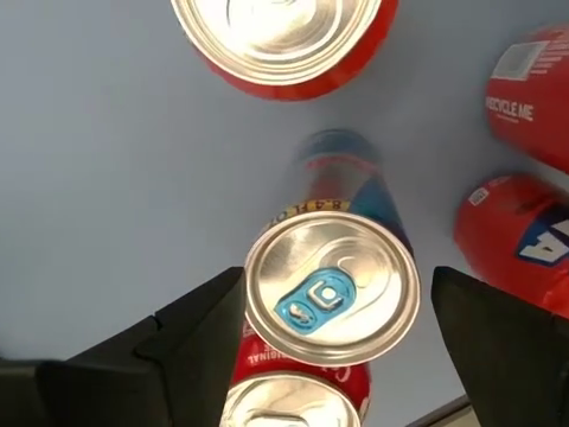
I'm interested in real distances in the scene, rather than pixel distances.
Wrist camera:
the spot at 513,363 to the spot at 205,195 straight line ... 20.8cm
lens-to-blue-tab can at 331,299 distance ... 11.0cm
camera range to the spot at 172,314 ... 7.6cm
